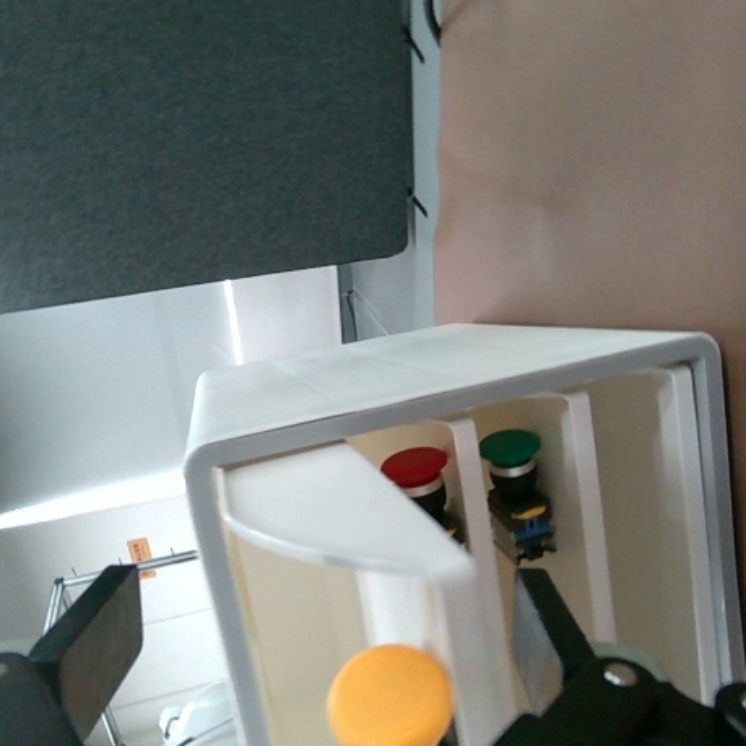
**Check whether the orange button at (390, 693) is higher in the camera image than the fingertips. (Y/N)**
N

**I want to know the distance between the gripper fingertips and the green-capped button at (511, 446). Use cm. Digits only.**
24.4

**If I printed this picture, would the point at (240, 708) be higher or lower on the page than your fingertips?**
lower

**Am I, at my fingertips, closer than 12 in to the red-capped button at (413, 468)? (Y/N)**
Y

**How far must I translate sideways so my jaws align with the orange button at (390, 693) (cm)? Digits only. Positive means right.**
+1.8

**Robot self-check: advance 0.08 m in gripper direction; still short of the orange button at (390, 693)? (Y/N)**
N

